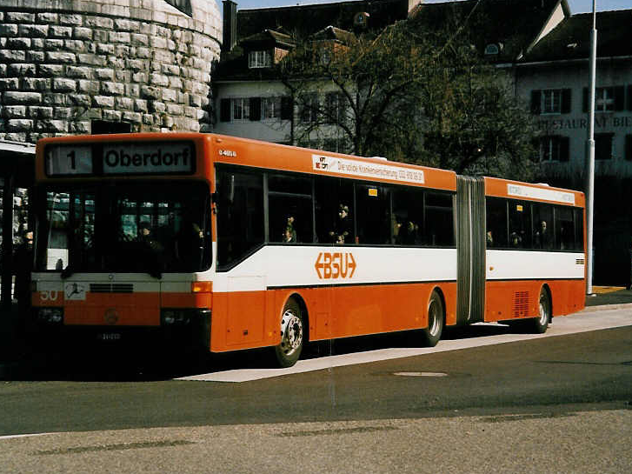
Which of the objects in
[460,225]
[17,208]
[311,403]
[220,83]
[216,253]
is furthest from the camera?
[220,83]

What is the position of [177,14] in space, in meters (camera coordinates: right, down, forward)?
(-4.63, -7.46, 41.38)

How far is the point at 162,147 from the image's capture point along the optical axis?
15.1 m

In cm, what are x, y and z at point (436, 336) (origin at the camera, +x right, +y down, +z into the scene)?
(208, 170, 2129)

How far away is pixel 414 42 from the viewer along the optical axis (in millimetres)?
43287

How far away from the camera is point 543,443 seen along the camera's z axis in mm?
9117

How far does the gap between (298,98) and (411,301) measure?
24624mm

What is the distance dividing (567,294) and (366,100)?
1696 centimetres

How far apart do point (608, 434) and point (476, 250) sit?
13.4 meters

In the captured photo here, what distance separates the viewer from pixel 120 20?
39.3m

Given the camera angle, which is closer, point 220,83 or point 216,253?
point 216,253

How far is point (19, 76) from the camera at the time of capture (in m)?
38.0

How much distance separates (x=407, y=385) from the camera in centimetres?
1403

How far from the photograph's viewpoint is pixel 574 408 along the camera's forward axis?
1174 centimetres

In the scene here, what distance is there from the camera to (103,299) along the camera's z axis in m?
15.1

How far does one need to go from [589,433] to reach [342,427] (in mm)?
1965

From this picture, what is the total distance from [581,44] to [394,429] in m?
62.6

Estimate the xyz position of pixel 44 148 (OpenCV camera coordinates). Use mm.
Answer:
(-3465, -1133, 15726)

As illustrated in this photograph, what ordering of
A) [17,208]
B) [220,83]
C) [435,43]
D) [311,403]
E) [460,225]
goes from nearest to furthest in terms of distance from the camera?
[311,403], [460,225], [17,208], [435,43], [220,83]

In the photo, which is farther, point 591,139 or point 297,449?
point 591,139

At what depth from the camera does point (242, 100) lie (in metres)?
71.5

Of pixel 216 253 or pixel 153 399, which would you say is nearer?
pixel 153 399

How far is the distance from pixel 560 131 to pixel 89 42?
37.3 meters
